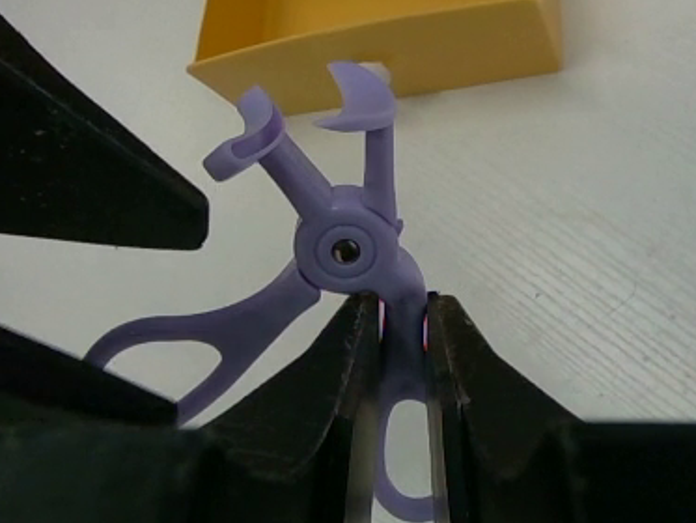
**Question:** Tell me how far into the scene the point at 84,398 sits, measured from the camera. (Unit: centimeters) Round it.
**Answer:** The point at 84,398 sits about 11 cm away.

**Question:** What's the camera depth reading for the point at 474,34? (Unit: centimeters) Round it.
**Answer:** The point at 474,34 sits about 33 cm away.

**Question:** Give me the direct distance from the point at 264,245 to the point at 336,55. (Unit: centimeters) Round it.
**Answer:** Roughly 11 cm.

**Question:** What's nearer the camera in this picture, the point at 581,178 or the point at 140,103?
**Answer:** The point at 581,178 is closer to the camera.

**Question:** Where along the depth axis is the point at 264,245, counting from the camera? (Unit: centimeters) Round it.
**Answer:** It's 40 cm away.

